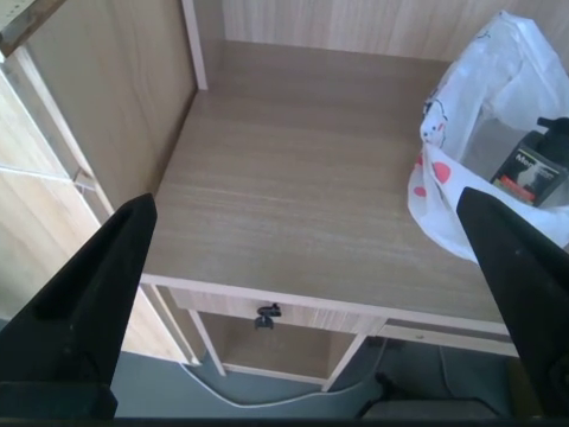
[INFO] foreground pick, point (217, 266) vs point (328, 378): point (217, 266)
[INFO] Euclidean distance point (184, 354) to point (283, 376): 26.5 centimeters
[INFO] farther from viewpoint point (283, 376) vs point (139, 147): point (283, 376)
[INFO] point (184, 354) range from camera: 92.2 centimeters
